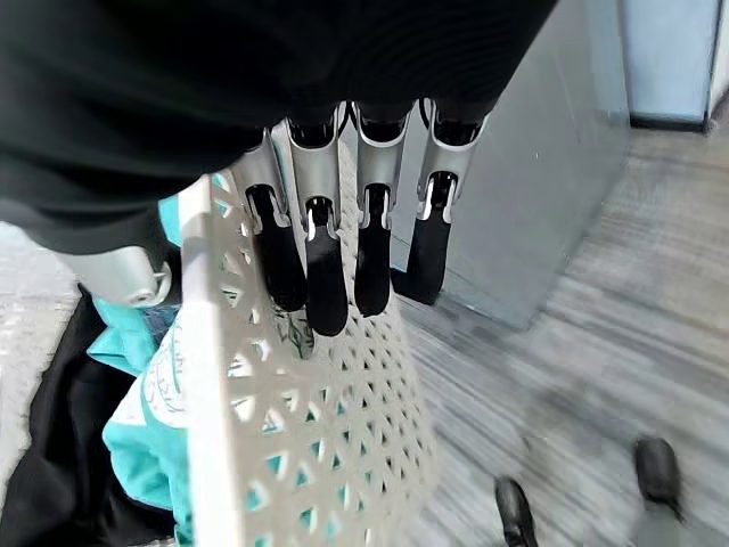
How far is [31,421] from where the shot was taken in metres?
0.23

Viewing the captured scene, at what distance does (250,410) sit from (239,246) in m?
0.04

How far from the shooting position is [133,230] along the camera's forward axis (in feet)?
0.22

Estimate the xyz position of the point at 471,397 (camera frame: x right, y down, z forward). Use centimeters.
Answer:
(30.6, 26.3, 87.7)

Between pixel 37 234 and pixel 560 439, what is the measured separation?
0.90 meters

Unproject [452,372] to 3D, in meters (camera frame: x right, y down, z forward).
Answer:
(0.275, 0.212, 0.922)

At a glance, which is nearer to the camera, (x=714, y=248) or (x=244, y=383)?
(x=244, y=383)

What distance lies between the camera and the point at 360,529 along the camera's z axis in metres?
0.10

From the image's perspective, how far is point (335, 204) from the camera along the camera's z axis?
0.13 m

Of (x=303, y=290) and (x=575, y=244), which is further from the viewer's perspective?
(x=575, y=244)

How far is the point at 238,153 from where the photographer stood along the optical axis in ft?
0.20

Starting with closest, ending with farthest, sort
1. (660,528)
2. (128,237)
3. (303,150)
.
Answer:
(128,237)
(303,150)
(660,528)

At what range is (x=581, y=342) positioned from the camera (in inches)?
30.17

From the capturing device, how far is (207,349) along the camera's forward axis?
81 millimetres

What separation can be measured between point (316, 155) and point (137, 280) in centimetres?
5.5

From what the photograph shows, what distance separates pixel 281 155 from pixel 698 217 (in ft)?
3.14

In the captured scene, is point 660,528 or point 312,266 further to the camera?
point 660,528

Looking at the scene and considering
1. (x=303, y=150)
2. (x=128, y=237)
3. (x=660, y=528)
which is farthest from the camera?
(x=660, y=528)

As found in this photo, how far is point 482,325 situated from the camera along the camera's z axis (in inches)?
35.45

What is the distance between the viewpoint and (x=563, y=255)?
0.72 m

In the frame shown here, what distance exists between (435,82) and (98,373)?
243mm

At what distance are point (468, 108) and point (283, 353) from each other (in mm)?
78

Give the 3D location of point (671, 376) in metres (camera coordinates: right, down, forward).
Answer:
(0.608, 0.163, 0.666)
